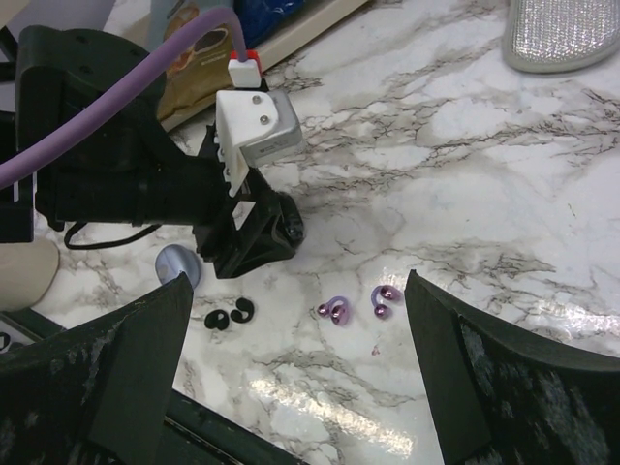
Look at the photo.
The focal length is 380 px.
Measured sideways from the fingers, the position of the black earbud at 216,320 is 3.8 inches to the left.
The range from the camera to the black earbud at 216,320 is 16.0 inches.
